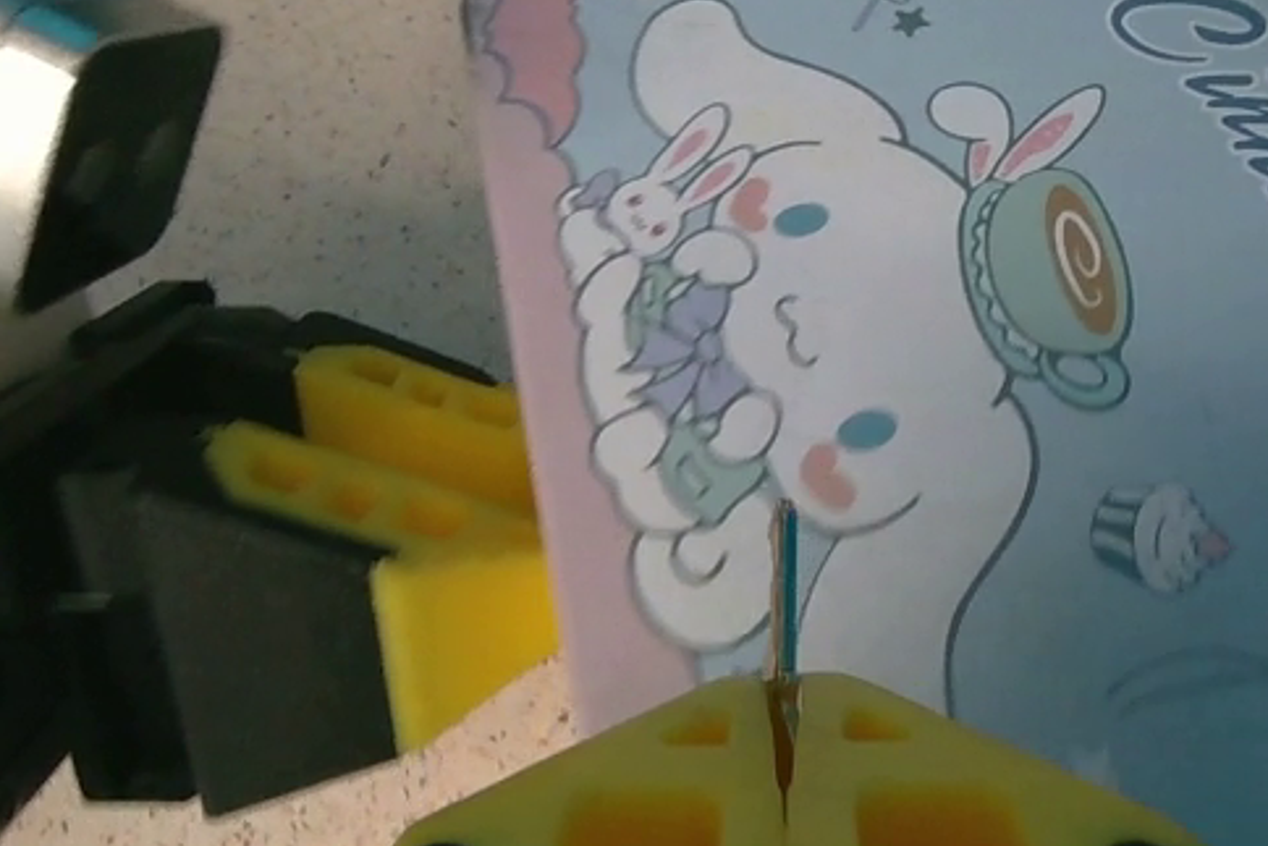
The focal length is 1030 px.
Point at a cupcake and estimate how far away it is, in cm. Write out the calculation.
Pixel: (1148, 535)
Opposite edges: (1117, 491), (1191, 583)
Apparent size = √((1191 − 1117)² + (583 − 491)²) = 118 px
True size ≈ 1.4 cm
Depth = focal length × true size / apparent size = 1030 × 1.4 / 118 = 12.2 cm
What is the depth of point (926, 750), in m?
0.08
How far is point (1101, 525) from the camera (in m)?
0.13
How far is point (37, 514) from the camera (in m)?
0.14
